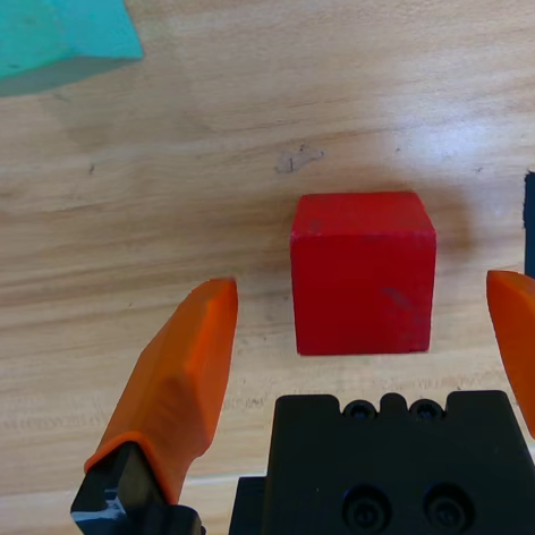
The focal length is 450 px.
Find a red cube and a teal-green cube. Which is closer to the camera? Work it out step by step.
Red cube: at (362, 276), depth: about 12.3 cm
Teal-green cube: at (42, 37), depth: about 9.9 cm
Comparison: 9.9 < 12.3
Answer: teal-green cube
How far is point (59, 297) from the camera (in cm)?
17.4
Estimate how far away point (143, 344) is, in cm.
18.3
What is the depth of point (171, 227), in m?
0.162
